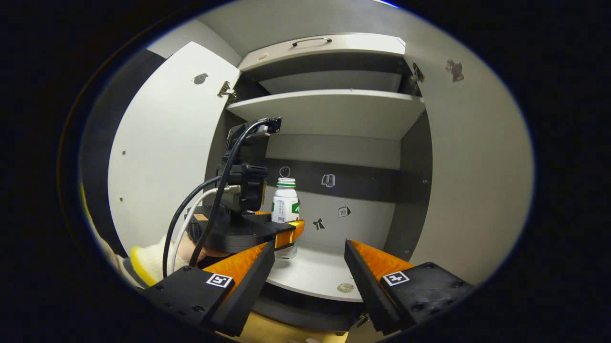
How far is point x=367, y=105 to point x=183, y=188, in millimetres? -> 452
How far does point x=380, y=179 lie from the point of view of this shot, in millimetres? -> 425
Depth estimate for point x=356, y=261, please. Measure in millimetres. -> 100
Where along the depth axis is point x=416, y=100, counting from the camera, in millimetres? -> 198
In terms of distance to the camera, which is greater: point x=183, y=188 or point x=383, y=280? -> point x=183, y=188
